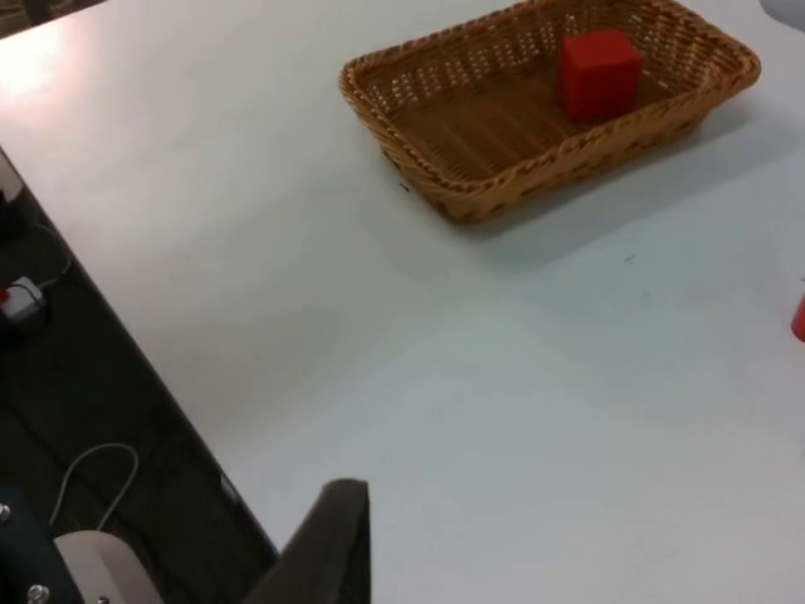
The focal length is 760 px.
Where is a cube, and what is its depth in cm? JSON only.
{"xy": [599, 74], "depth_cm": 59.3}
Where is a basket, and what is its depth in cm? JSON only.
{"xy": [390, 131], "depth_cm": 55.6}
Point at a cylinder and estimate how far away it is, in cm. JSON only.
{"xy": [798, 317], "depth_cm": 48.4}
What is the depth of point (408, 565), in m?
0.404
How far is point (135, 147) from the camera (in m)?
0.666
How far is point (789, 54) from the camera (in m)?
0.705
